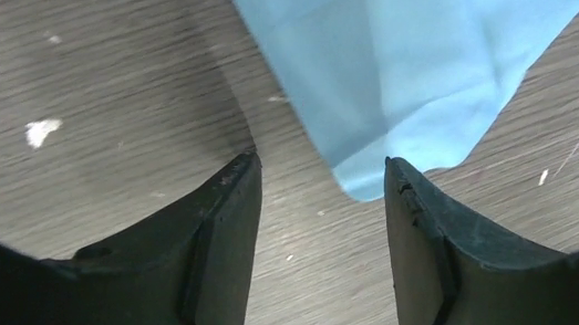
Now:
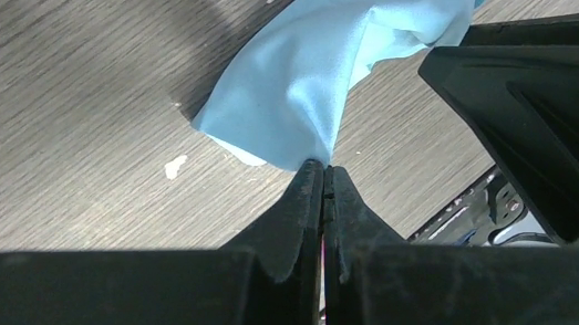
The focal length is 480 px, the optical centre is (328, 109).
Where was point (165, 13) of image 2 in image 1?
out of view
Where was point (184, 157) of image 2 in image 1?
[55, 125]
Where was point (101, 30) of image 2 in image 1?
out of view
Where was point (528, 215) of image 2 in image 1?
out of view
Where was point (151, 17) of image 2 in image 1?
out of view
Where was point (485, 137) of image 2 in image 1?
moved
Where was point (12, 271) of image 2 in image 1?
on the gripper
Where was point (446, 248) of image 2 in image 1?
on the gripper
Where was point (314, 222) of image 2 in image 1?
on the gripper
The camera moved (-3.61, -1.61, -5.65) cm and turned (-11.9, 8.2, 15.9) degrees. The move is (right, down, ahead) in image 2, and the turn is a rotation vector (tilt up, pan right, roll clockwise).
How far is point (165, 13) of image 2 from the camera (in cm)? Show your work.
Match in image 1: out of view, so can't triangulate
Depth ≈ 13.4 cm
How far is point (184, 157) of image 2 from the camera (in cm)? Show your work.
Match in image 1: (55, 125)
Lens distortion: small
Without the rotation = (55, 125) rotated by (11.9, -8.2, -15.9) degrees = (-41, 115)
Shift in x = -41 − 184 = -225 px
Pixels from centre = -41 − 328 = -369 px
Depth = (focal length × move right − pixels from centre × move ahead) ÷ shift = (480 × (-3.61) − (-369) × (-5.65)) ÷ (-225) = (-1732.8 − 2084.85) ÷ (-225) = -3817.65 ÷ (-225) = 17.0 cm
